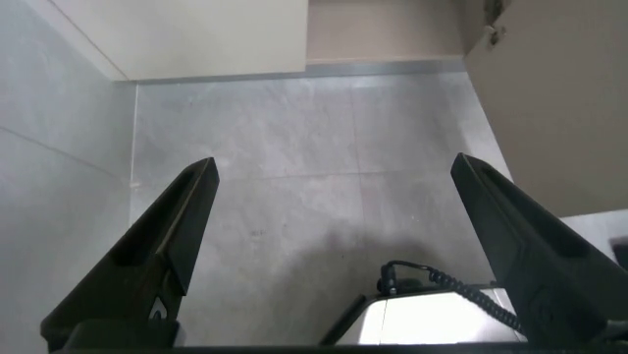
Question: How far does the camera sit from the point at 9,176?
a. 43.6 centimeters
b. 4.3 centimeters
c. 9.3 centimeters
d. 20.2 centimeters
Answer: a.

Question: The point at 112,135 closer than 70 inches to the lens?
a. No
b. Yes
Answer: b.

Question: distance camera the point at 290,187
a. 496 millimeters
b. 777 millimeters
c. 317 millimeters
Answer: b.

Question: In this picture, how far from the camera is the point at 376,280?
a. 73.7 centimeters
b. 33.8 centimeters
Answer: a.

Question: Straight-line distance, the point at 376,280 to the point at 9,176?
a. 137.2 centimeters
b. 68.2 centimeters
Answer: b.

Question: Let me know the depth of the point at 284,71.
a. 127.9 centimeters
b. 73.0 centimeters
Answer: b.

